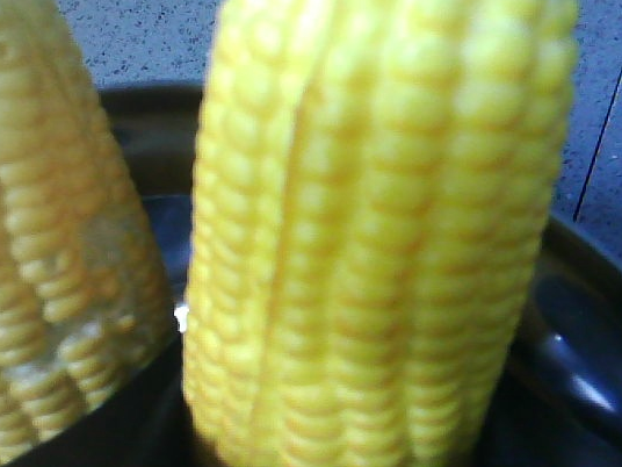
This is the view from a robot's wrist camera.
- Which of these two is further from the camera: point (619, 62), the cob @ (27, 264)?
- Point (619, 62)
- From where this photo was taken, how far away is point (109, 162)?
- 9.1 centimeters
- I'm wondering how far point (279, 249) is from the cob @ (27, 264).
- 3.8 centimeters
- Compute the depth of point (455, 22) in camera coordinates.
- 5.6 centimeters
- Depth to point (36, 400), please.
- 9.1 centimeters
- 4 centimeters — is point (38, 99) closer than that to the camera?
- No
